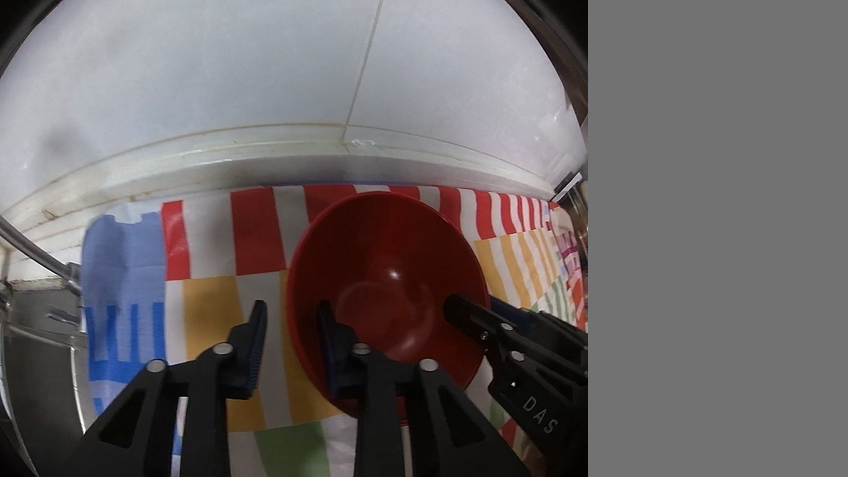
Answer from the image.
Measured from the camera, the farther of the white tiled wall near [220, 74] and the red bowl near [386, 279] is the red bowl.
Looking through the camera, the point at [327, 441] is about 102 mm away.
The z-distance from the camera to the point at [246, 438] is 98 mm.
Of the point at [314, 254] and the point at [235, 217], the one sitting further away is the point at [235, 217].
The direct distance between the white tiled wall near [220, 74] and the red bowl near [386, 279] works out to 165 mm.
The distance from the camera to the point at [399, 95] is 123 mm.
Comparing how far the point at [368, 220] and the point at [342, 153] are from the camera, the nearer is the point at [368, 220].
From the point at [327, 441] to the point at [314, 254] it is 118 mm.
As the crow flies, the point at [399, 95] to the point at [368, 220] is 101 mm.
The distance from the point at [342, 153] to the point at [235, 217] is 92 mm.
